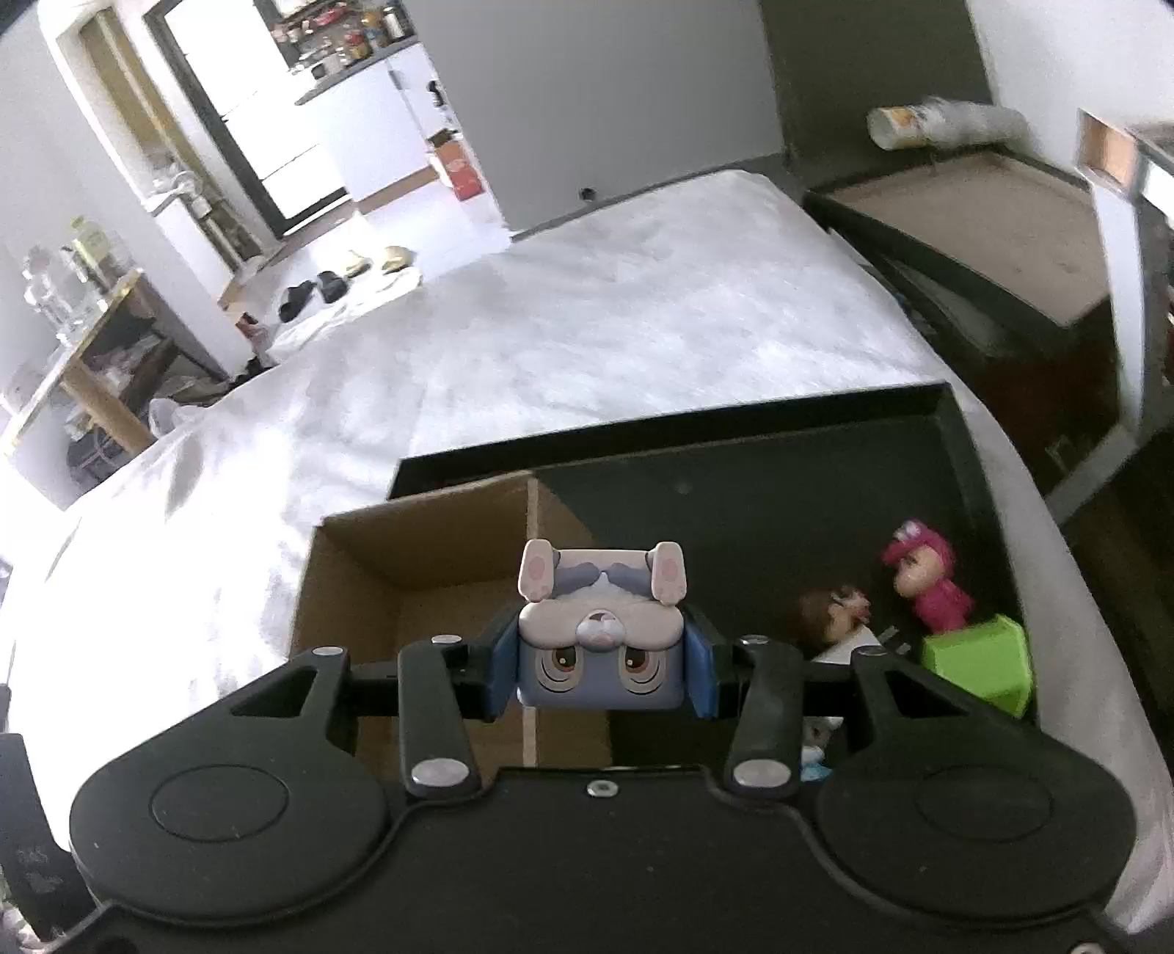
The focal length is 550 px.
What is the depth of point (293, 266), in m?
2.165
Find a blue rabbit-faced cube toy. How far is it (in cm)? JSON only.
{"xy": [600, 646], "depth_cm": 11.2}
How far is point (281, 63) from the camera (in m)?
1.795
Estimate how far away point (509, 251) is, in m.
0.615
